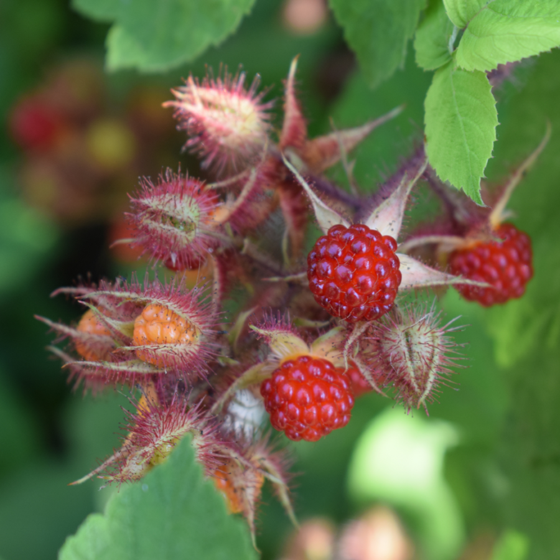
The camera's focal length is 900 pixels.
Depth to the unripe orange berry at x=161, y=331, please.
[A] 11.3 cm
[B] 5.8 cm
[A] 11.3 cm
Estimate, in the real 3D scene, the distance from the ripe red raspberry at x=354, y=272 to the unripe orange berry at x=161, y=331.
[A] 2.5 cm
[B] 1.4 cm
[A] 2.5 cm
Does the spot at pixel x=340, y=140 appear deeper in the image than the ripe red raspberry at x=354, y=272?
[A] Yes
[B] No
[A] Yes
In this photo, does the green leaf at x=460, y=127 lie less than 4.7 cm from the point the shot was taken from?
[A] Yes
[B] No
[B] No
